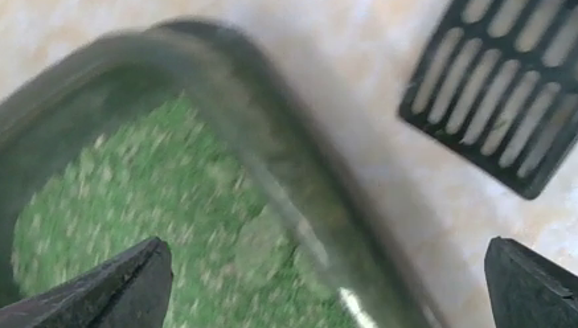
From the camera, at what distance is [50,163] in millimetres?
390

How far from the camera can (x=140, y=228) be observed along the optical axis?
369mm

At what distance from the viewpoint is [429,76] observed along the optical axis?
30.9 centimetres

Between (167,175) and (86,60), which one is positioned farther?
(167,175)

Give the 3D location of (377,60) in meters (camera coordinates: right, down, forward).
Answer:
(0.054, -0.063, 0.344)

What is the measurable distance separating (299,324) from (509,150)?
0.15 m

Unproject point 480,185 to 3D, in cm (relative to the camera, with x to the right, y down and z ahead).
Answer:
(10.9, 1.2, 31.6)

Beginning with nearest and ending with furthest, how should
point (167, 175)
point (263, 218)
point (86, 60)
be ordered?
point (86, 60), point (263, 218), point (167, 175)

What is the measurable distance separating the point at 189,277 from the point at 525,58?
0.747 feet

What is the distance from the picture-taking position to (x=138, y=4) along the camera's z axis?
0.41m

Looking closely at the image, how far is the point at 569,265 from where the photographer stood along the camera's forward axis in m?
0.29

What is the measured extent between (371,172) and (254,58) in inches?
3.86

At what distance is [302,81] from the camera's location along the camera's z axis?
362 mm

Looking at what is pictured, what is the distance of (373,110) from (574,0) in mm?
125

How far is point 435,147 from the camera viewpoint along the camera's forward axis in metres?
0.33

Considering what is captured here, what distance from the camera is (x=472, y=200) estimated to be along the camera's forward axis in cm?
31.6

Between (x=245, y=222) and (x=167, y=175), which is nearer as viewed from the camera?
(x=245, y=222)

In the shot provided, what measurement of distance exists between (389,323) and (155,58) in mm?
158

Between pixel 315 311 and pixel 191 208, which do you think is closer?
pixel 315 311

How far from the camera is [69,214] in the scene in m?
0.39

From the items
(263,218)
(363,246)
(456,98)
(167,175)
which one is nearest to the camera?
(363,246)

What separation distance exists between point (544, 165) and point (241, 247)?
17.6 cm

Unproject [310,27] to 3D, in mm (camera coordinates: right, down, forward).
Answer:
(14, -86, 363)
